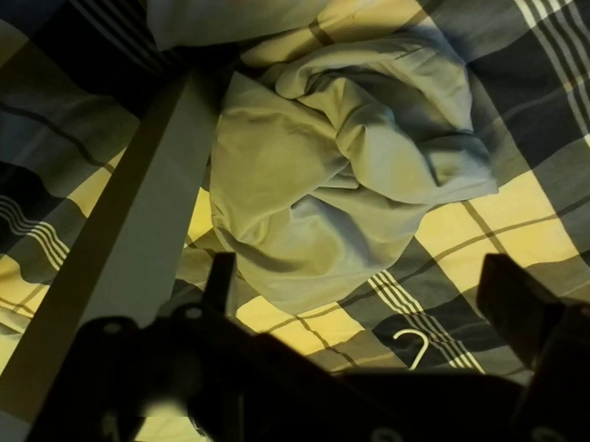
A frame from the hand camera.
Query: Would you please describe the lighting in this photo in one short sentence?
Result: The lighting is dim and uneven, with a yellowish tint and dark shadows.
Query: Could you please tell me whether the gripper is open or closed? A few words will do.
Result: It is open.
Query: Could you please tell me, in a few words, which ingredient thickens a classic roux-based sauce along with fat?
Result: Wheat flour.
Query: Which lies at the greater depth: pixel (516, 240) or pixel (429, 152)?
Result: Comparing pixel (429, 152) and pixel (516, 240), the more distant object is pixel (516, 240).
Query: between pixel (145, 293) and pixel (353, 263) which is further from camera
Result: Between pixel (145, 293) and pixel (353, 263), the more distant from the lens is pixel (353, 263).
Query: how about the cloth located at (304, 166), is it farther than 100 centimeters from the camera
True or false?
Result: False.
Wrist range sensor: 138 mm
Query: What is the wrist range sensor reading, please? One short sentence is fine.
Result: The wrist range sensor reads 138 mm.
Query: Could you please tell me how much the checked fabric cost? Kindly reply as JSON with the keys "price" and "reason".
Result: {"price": null, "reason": "The price can't be told from the photo."}
